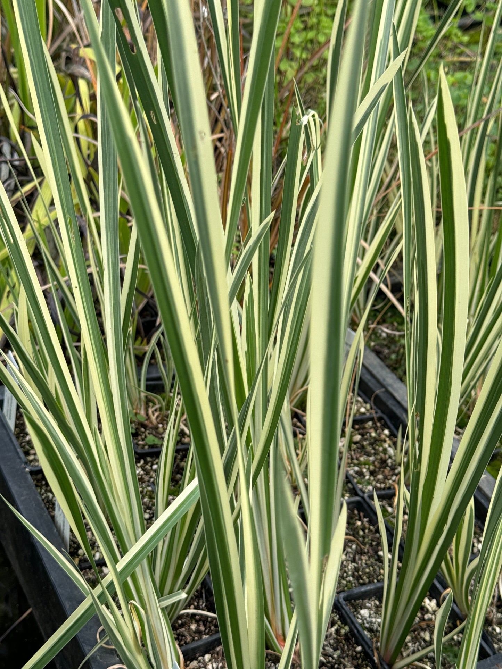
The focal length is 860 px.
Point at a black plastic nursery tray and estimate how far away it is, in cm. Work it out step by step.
Position in the image: (396, 414)
Endpoints: (345, 340), (487, 510)
Span in pixels = √((487 - 345)² + (510 - 340)²) = 222 px
Physical span ≈ 28.8 cm
Distance = focal length × physical span / span in pixels = 860 × 28.8 / 222 = 111.6 cm
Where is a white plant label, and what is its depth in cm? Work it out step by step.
Position in the image: (62, 525)
Endpoints: (55, 499), (68, 550)
Span in pixels = √((68 - 55)² + (550 - 499)²) = 53 px
Physical span ≈ 5.3 cm
Distance = focal length × physical span / span in pixels = 860 × 5.3 / 53 = 86.0 cm
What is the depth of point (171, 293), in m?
0.50
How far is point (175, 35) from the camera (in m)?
0.48
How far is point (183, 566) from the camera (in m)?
0.79
